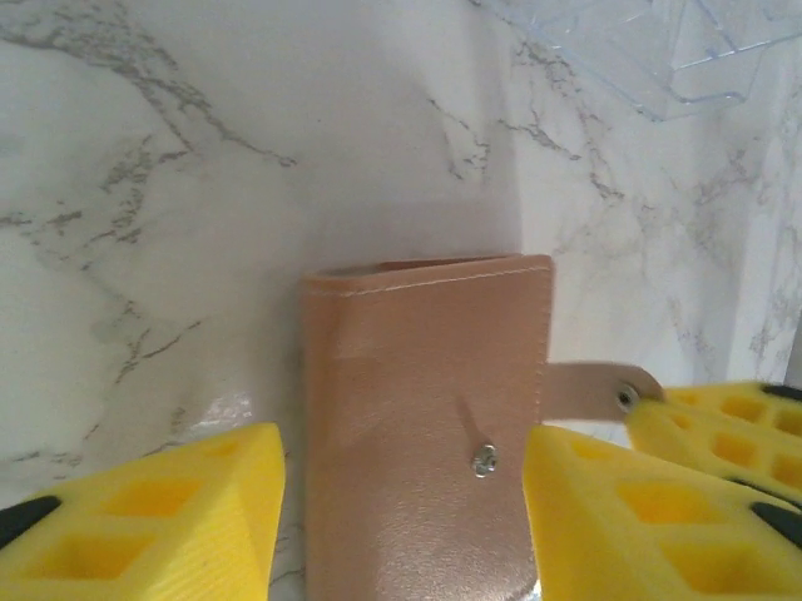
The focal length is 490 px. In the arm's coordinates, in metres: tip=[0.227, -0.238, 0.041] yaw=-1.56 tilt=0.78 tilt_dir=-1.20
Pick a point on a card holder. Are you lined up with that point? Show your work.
Card holder: at (426, 415)
Going straight down, the gripper lands at: (364, 426)
Error right in the picture: about 0.015 m
Error up in the picture: about -0.002 m
Picture right, in the arm's axes = (cos(yaw), sin(yaw)) = (cos(-1.56), sin(-1.56)) = (0.011, -1.000)
Picture up, in the arm's axes = (-sin(yaw), cos(yaw)) = (1.000, 0.011)
Move = error right * picture right + error up * picture up = 0.015 * (0.011, -1.000) + (-0.002) * (1.000, 0.011) = (-0.002, -0.015) m
Goal = tip + move = (0.227, -0.238) + (-0.002, -0.015) = (0.225, -0.253) m
Distance to move = sqrt((-0.002)^2 + (-0.015)^2) = 0.015 m
Lined up (within 0.02 m)? 0.015 < 0.02, so yes
